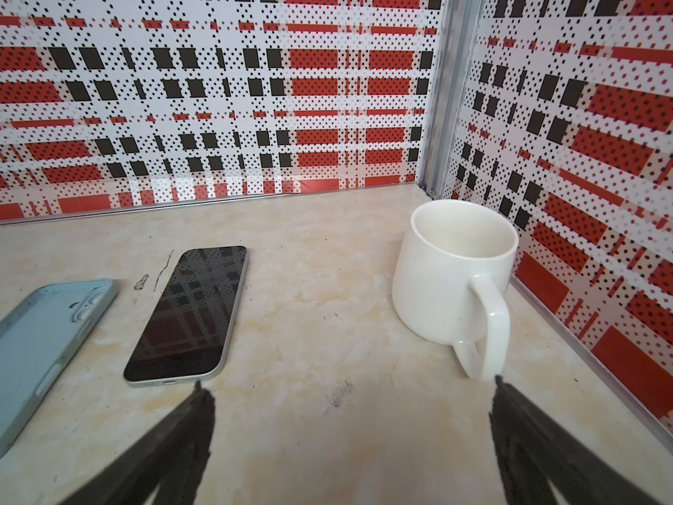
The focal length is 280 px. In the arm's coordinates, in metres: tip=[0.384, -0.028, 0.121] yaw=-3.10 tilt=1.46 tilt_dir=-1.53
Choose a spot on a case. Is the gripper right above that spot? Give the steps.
Case: at (37, 344)
Going straight down, the gripper lands: below the picture
Error right in the picture: about -0.254 m
Error up in the picture: about 0.105 m
Picture right, in the arm's axes = (cos(yaw), sin(yaw)) = (cos(-3.10), sin(-3.10)) = (-0.999, -0.042)
Picture up, in the arm's axes = (-sin(yaw), cos(yaw)) = (0.042, -0.999)
Move = error right * picture right + error up * picture up = -0.254 * (-0.999, -0.042) + 0.105 * (0.042, -0.999) = (0.258, -0.094) m
Goal = tip + move = (0.384, -0.028) + (0.258, -0.094) = (0.642, -0.122) m
Length of the move = sqrt(0.258^2 + (-0.094)^2) = 0.275 m
Lined up (within 0.02 m)? 0.275 >= 0.02, so no
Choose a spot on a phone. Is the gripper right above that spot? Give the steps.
Phone: at (181, 350)
Going straight down, the gripper lands: below the picture
Error right in the picture: about -0.130 m
Error up in the picture: about 0.095 m
Picture right, in the arm's axes = (cos(yaw), sin(yaw)) = (cos(-3.10), sin(-3.10)) = (-0.999, -0.042)
Picture up, in the arm's axes = (-sin(yaw), cos(yaw)) = (0.042, -0.999)
Move = error right * picture right + error up * picture up = -0.130 * (-0.999, -0.042) + 0.095 * (0.042, -0.999) = (0.134, -0.089) m
Goal = tip + move = (0.384, -0.028) + (0.134, -0.089) = (0.518, -0.117) m
Length of the move = sqrt(0.134^2 + (-0.089)^2) = 0.161 m
Lined up (within 0.02 m)? 0.161 >= 0.02, so no
